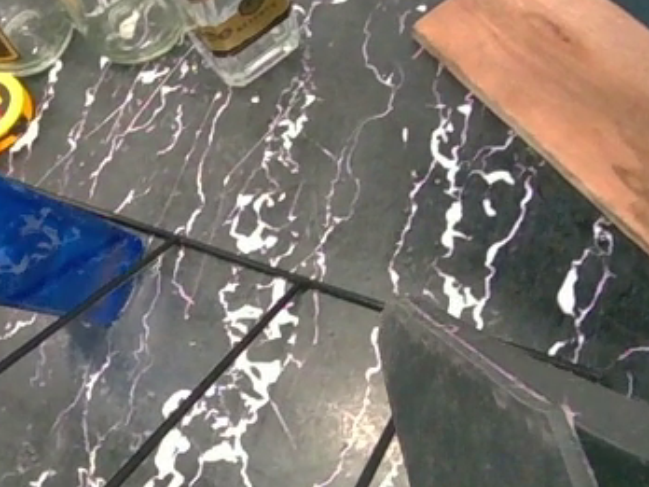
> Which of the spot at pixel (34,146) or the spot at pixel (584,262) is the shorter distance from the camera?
Closer: the spot at pixel (584,262)
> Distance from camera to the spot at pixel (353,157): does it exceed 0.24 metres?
Yes.
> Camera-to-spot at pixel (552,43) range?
About 0.520 metres.
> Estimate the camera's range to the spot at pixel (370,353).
Roughly 0.477 metres.
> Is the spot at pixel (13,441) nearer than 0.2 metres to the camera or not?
No.
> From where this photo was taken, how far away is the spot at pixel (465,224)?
Approximately 0.499 metres.
